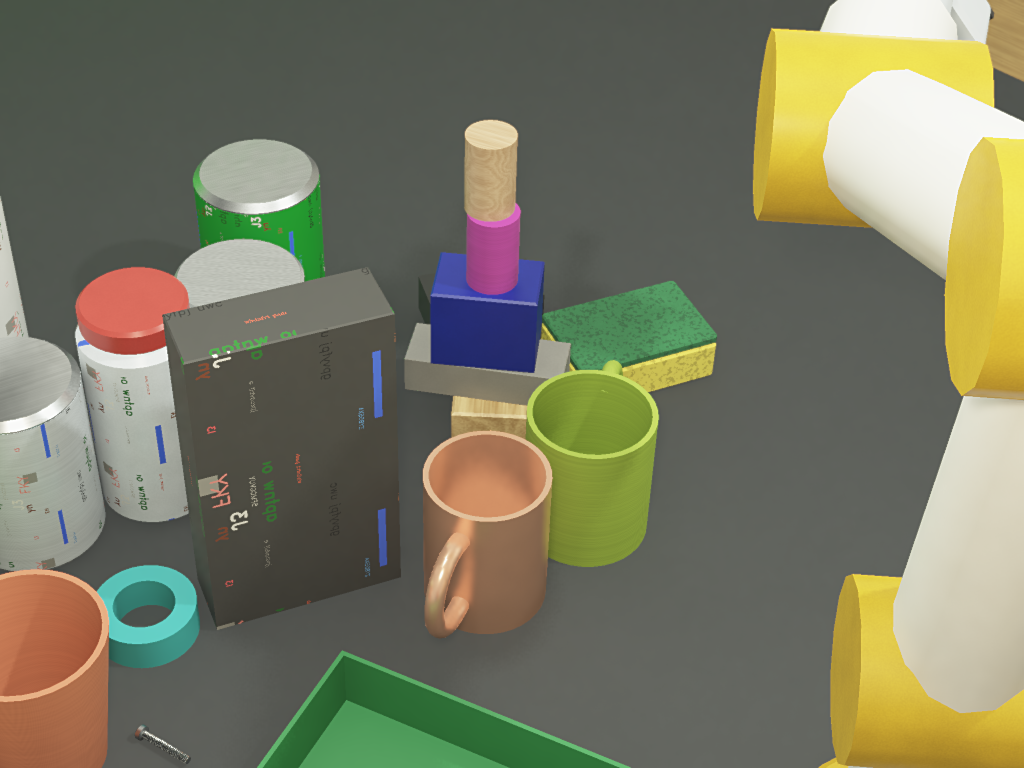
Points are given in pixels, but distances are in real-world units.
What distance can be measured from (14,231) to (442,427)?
1.122 ft

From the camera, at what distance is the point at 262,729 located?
884 millimetres

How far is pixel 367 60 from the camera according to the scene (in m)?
1.354

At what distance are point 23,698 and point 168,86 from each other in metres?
0.647

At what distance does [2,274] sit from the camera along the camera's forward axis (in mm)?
961

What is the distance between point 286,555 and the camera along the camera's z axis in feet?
3.000

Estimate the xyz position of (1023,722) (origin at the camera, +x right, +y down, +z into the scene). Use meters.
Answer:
(0.198, 0.131, 0.692)

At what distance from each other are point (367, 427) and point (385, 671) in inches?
4.70

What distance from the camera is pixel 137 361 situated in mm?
906

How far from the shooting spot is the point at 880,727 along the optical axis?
0.697 meters

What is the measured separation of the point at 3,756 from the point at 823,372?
0.538m

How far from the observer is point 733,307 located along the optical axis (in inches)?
44.97

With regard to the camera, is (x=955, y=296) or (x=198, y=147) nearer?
(x=955, y=296)

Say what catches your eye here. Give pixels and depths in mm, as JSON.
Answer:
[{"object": "bolt", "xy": [146, 735], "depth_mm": 873}, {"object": "jar", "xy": [132, 390], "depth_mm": 915}]

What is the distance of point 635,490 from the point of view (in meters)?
0.945

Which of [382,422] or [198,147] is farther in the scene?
[198,147]

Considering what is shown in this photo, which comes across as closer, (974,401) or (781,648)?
(974,401)

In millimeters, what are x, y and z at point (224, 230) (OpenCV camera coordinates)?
(-168, -89, 1039)
